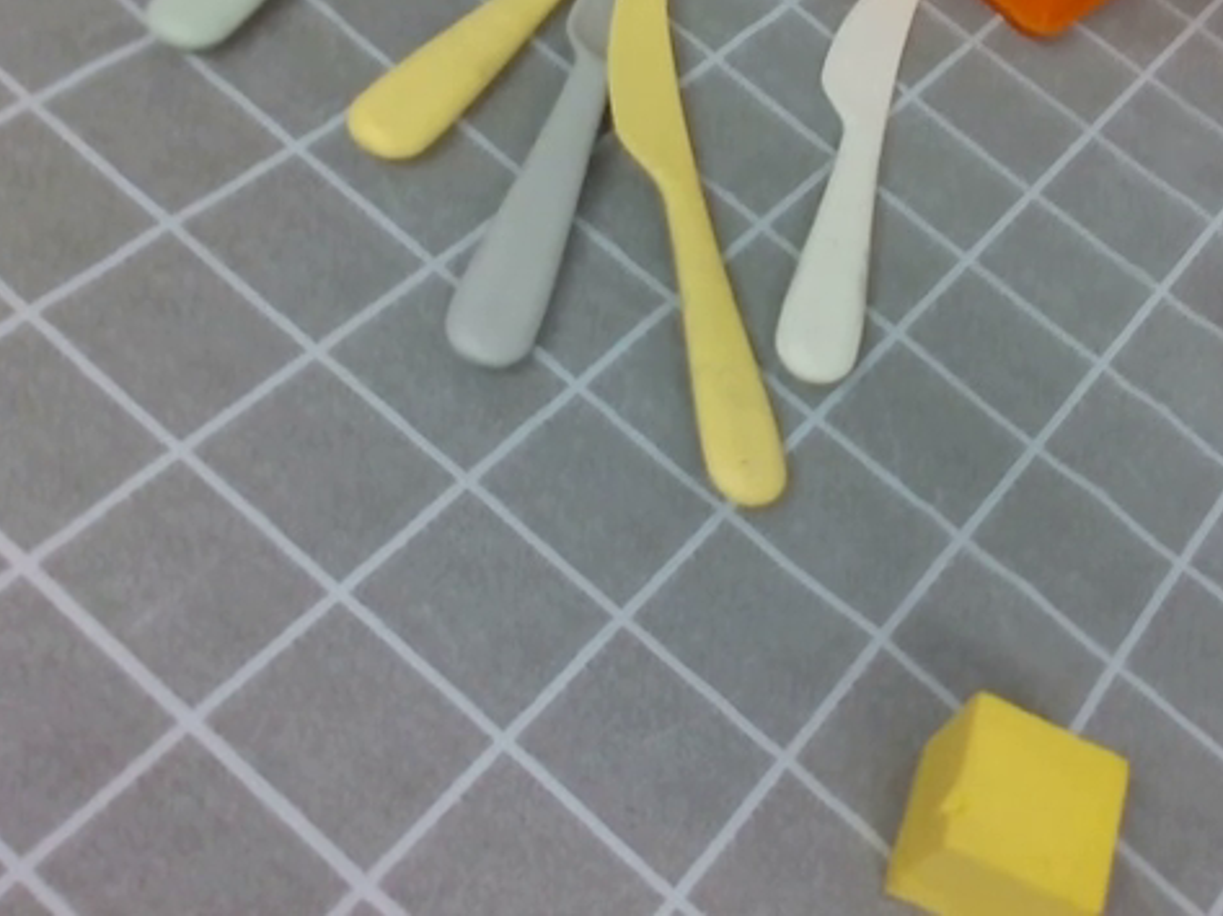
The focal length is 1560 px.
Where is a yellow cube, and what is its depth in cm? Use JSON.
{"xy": [1017, 800], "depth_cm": 32.7}
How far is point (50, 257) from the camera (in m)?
0.370
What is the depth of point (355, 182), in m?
0.407
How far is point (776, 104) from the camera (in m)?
0.470
